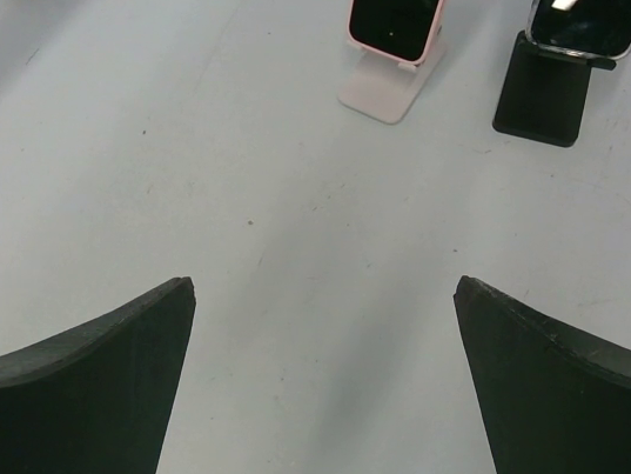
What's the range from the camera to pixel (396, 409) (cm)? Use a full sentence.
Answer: The range from the camera to pixel (396, 409) is 32.6 centimetres.
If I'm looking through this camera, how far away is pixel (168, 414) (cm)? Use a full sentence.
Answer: The range from the camera to pixel (168, 414) is 12.9 centimetres.
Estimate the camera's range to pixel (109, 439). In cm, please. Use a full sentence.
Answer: Looking through the camera, pixel (109, 439) is about 9.5 centimetres away.
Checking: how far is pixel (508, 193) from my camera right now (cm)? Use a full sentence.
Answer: The estimated depth of pixel (508, 193) from the camera is 37.4 centimetres.
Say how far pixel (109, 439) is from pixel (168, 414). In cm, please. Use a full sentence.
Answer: Pixel (168, 414) lies at a distance from pixel (109, 439) of about 3.5 centimetres.
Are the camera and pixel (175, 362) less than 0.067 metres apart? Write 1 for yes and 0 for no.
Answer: 0
